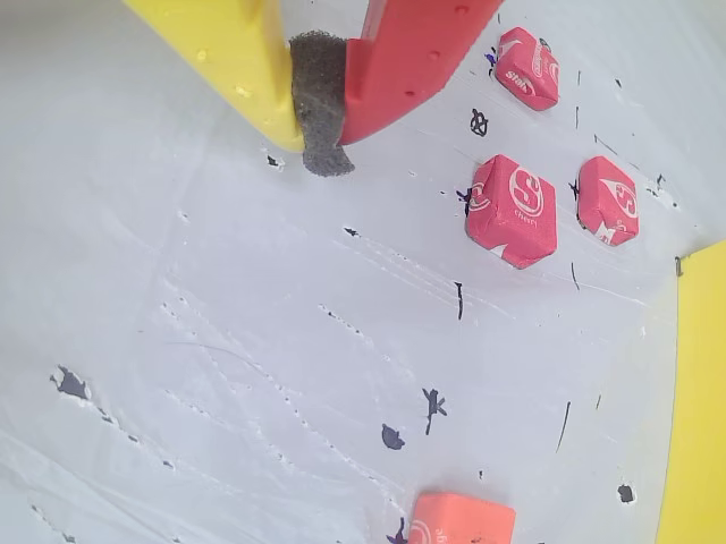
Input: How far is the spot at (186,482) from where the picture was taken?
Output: 11.1 cm
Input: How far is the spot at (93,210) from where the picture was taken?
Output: 11.8 cm
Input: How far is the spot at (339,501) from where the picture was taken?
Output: 13.0 cm
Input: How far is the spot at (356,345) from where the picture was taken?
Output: 14.7 cm
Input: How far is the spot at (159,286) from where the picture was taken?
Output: 12.1 cm
